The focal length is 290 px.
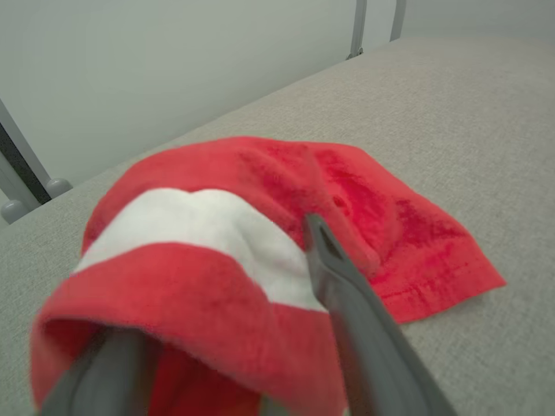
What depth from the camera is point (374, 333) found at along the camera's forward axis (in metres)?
0.064

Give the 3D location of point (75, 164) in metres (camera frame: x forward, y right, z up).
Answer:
(0.507, -0.392, 0.085)

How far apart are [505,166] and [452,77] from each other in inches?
8.64

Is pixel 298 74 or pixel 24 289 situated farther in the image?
pixel 298 74

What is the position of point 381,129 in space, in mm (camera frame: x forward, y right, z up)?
(309, 111, 85)

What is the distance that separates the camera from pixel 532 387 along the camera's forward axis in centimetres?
13.7

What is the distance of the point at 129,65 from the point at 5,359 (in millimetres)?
519

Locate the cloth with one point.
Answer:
(207, 219)

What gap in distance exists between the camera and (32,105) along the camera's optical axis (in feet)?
1.355

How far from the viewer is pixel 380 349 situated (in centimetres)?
6.1

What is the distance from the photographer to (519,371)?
143 millimetres

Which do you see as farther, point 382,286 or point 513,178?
point 513,178

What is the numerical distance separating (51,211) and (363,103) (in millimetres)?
374

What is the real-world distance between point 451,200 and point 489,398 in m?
0.138

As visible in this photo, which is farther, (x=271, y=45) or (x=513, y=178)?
(x=271, y=45)

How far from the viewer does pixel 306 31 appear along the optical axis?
33.24 inches

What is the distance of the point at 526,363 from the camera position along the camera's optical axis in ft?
0.475

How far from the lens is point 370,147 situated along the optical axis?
0.930ft
